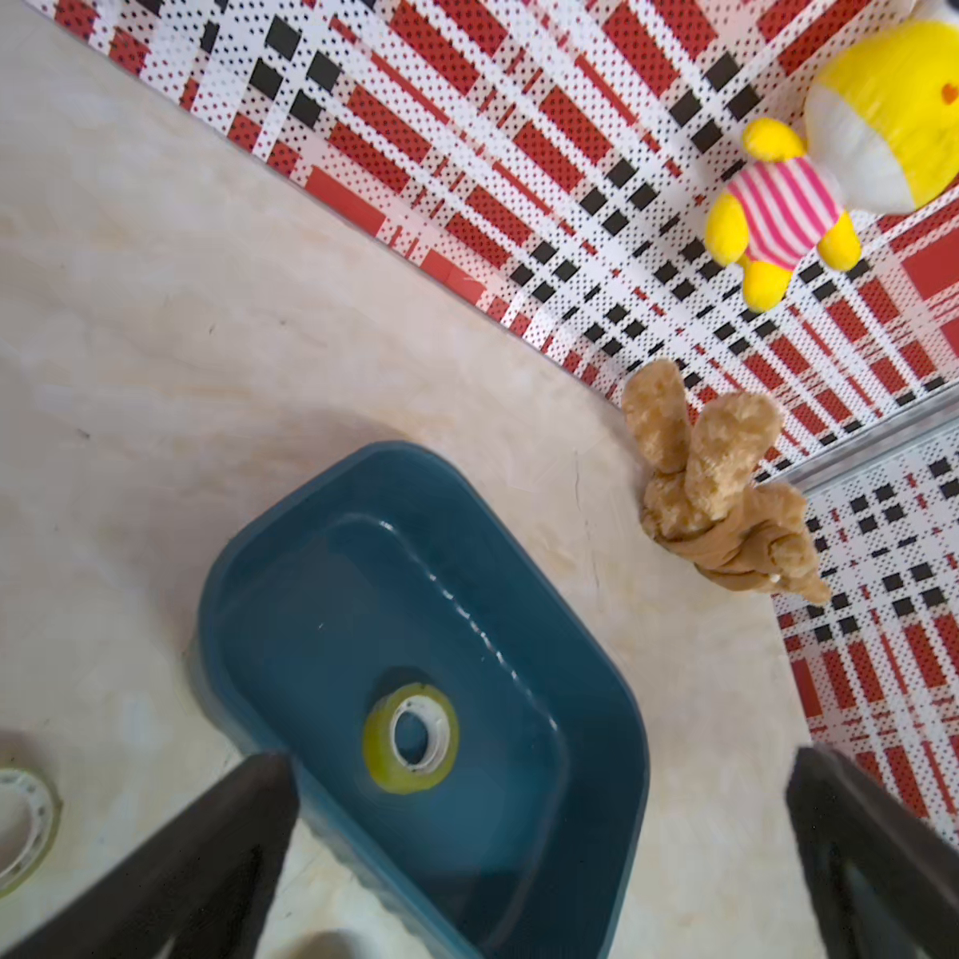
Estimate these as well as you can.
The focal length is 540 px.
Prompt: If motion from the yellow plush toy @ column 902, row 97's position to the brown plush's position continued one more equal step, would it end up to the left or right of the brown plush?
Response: left

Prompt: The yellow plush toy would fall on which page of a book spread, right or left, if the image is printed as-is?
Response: right

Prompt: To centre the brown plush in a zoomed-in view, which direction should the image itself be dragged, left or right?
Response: left

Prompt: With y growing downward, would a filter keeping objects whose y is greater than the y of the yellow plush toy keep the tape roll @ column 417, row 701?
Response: yes

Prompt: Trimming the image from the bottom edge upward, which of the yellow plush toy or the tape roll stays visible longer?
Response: the yellow plush toy

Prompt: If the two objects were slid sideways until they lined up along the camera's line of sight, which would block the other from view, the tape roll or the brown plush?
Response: the tape roll

